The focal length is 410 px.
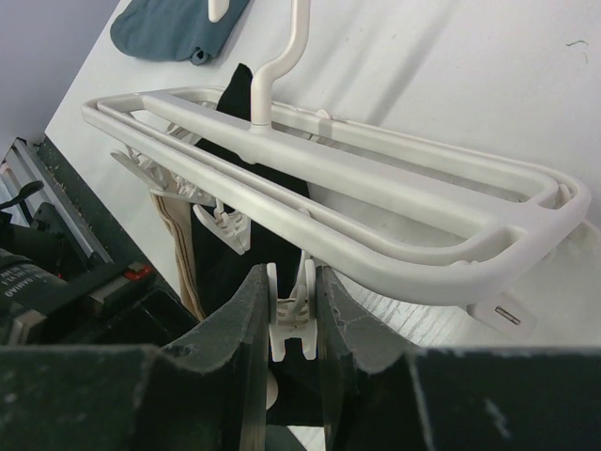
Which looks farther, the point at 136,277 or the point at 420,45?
the point at 420,45

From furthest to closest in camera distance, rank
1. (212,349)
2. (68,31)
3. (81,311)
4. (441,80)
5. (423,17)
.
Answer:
(68,31) > (423,17) > (441,80) > (81,311) > (212,349)

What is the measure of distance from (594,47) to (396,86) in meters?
0.121

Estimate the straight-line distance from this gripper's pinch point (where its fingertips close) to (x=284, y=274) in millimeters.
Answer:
152

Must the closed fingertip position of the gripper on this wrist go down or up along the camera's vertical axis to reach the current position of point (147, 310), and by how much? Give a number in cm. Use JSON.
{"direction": "down", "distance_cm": 2.7}

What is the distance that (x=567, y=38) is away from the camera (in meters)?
0.250

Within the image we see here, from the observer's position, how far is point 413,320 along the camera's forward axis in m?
0.252

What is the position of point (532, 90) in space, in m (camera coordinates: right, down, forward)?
(0.145, -0.084, 0.252)

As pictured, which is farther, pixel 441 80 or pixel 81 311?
pixel 441 80

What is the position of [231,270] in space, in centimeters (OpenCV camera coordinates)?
(-5.6, 3.6, 32.7)

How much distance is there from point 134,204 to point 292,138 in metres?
0.267

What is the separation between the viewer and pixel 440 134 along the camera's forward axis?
0.277 meters

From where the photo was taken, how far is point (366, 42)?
1.087 feet

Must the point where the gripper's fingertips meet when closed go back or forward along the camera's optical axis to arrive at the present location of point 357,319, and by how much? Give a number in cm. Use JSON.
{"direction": "back", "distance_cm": 5.7}

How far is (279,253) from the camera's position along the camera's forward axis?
30.3cm

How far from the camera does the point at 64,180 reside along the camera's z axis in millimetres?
551

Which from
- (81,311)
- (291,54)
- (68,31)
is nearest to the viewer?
(81,311)

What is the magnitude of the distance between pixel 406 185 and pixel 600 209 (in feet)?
0.397

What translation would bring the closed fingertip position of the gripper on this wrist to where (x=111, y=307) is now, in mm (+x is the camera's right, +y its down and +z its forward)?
(-87, 22, 42)

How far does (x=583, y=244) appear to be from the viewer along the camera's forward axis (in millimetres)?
217

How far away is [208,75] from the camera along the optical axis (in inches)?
16.99

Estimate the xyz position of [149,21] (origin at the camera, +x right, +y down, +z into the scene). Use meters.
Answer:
(-0.178, -0.242, 0.477)

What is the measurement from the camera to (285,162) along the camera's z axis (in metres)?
0.229

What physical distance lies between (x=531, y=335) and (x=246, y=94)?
0.882ft

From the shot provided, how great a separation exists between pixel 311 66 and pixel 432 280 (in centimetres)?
28.4

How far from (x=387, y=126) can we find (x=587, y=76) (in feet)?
0.402

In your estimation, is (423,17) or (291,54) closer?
(291,54)
